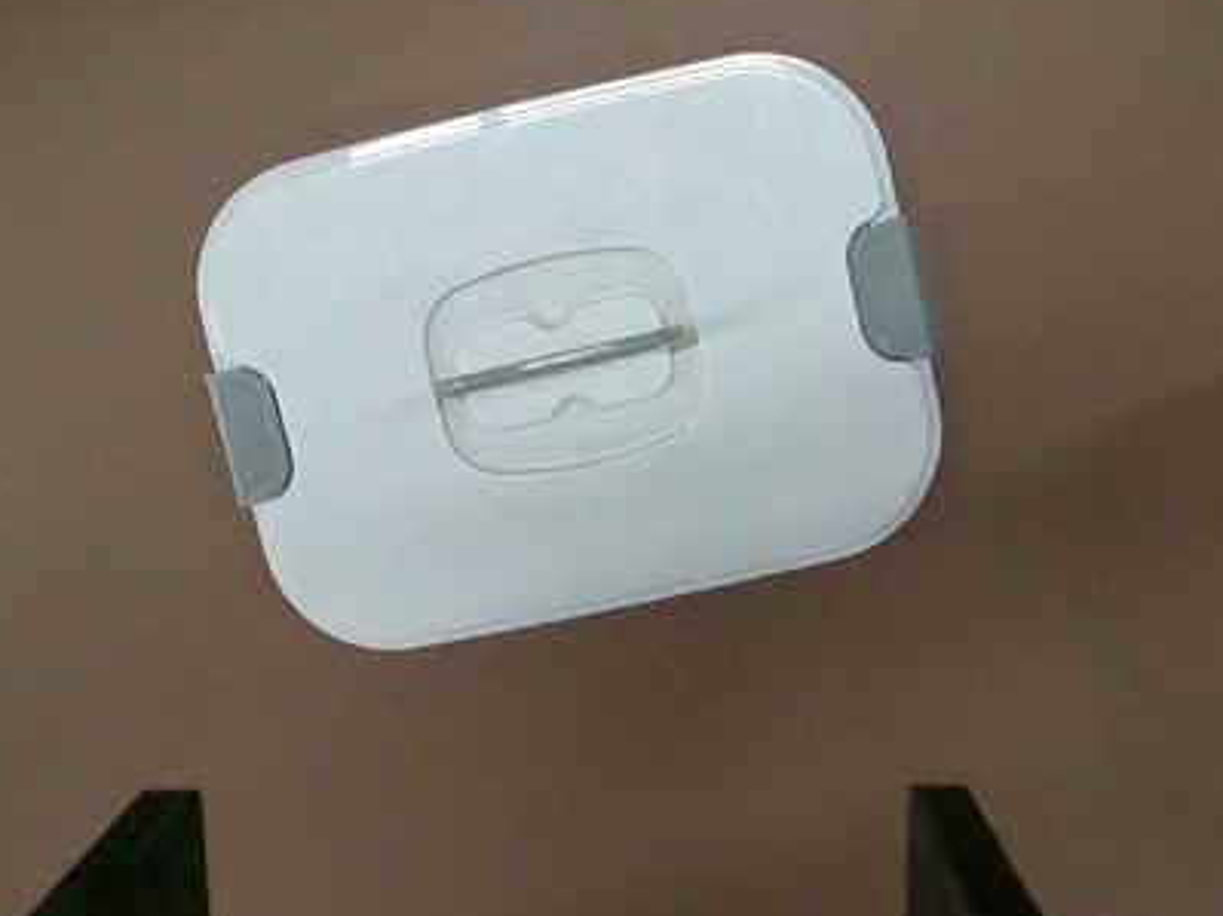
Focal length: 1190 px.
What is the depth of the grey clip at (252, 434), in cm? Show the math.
Physical size ≈ 6.2 cm
Endpoints: (236, 369), (269, 496)
Apparent size = sqrt((269 - 236)^2 + (496 - 369)^2) = 131 px
Distance = focal length * physical size / apparent size = 1190 * 6.2 / 131 = 56.3 cm
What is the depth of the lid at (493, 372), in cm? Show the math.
Physical size ≈ 32.7 cm
Endpoints: (224, 432), (918, 278)
Apparent size = sqrt((918 - 224)^2 + (432 - 278)^2) = 711 px
Distance = focal length * physical size / apparent size = 1190 * 32.7 / 711 = 54.7 cm
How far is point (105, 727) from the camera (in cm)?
58.5
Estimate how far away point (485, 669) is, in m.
0.573
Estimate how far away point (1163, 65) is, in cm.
52.0
